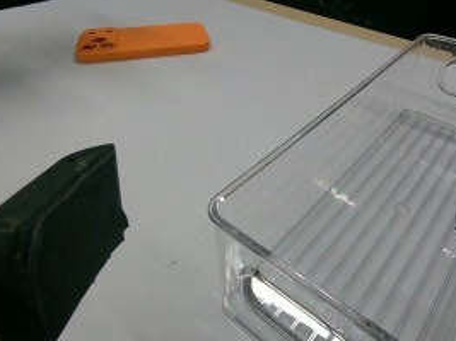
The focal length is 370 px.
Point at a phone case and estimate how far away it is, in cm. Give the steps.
Position in the image: (142, 41)
Endpoints: (75, 46), (209, 38)
Apparent size = sqrt((209 - 75)^2 + (46 - 38)^2) = 134 px
Real size ≈ 15.3 cm
Distance = focal length * real size / apparent size = 370 * 15.3 / 134 = 42.2 cm
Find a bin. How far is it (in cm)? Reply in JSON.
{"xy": [397, 188], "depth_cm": 26.0}
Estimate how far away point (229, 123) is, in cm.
32.4
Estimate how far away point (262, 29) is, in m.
0.503
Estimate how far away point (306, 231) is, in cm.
22.8
